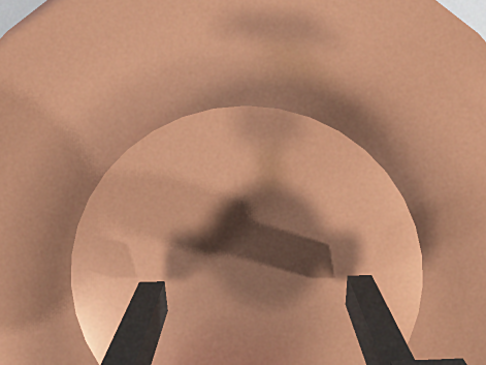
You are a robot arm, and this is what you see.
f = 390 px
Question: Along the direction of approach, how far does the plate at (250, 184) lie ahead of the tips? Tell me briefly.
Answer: 2.0 cm or so.

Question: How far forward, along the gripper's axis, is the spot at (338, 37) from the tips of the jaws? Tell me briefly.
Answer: Around 2.1 cm to go.

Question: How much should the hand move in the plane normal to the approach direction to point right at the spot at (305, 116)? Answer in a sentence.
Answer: The move is 1.9 cm right and 5.9 cm up.

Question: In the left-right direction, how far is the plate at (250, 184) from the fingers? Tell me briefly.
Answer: 0.2 cm left to line up with the plate at (250, 184).

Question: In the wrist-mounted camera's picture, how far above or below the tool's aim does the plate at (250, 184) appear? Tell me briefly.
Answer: Around 3.4 cm up, I think.

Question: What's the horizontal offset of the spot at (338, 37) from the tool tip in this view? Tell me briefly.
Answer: About 2.9 cm right.

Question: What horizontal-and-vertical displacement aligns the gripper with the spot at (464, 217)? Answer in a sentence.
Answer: Adjust 7.8 cm right and 2.3 cm up.

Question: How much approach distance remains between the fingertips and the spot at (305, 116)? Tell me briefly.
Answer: Roughly 2.4 cm.

